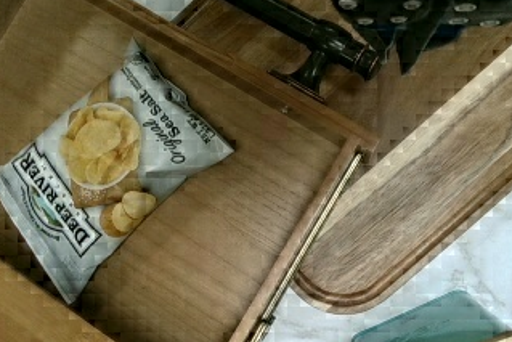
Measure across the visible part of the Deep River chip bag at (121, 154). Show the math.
True size: about 18.1 cm
Opposite edges: (27, 241), (184, 97)
Size in pixels = sqrt((184 - 27)^2 + (241 - 97)^2) = 213 px
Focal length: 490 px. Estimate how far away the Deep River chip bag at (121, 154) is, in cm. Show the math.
Distance from the camera = focal length * true size / size in pixels = 490 * 18.1 / 213 = 41.6 cm
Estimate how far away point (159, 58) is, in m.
0.435
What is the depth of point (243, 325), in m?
0.373
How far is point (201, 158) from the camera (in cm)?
39.8
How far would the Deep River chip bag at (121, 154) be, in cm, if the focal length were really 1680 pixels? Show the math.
Distance from the camera = focal length * true size / size in pixels = 1680 * 18.1 / 213 = 142.8 cm
